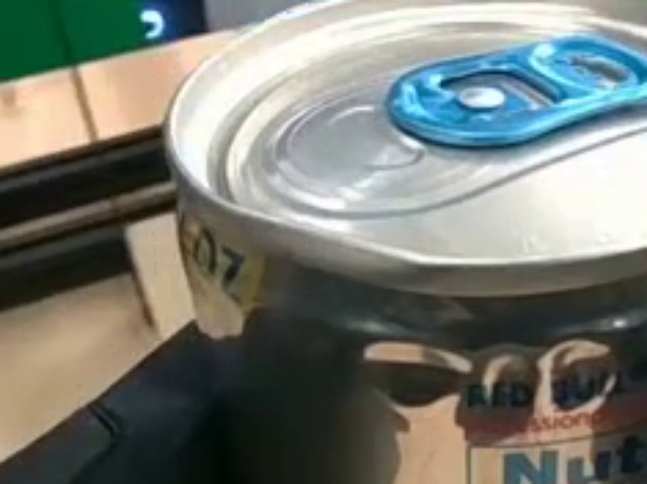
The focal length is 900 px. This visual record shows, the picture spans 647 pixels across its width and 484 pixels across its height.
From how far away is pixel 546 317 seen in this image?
61 millimetres

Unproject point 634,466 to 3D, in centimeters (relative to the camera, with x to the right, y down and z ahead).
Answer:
(2.4, 1.7, 6.8)

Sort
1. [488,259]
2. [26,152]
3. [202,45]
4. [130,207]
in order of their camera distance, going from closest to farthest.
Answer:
[488,259], [130,207], [26,152], [202,45]

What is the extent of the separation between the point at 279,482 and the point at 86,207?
339 mm

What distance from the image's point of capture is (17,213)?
397 millimetres

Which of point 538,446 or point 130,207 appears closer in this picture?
point 538,446

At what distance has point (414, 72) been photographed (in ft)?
0.27

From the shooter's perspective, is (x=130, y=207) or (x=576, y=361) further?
(x=130, y=207)

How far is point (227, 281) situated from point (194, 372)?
17mm

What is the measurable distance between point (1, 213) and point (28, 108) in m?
0.11

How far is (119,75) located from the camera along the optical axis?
50.9 centimetres

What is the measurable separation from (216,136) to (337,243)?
21 millimetres

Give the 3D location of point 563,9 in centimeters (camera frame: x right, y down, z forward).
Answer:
(2.5, -2.5, 9.1)

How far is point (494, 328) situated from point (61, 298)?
335 millimetres

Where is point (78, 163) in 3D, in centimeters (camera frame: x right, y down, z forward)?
(-10.7, -3.5, 40.9)

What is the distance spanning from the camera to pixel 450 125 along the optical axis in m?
0.07

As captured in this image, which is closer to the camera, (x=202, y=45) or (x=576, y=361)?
(x=576, y=361)

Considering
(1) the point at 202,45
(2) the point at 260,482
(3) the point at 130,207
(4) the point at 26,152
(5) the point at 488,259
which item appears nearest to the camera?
(5) the point at 488,259

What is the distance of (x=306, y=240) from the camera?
0.06 m

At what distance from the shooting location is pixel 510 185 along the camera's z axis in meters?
0.07

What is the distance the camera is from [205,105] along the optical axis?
0.08m

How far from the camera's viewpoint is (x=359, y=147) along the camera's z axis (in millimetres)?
75

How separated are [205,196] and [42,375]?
0.30 m
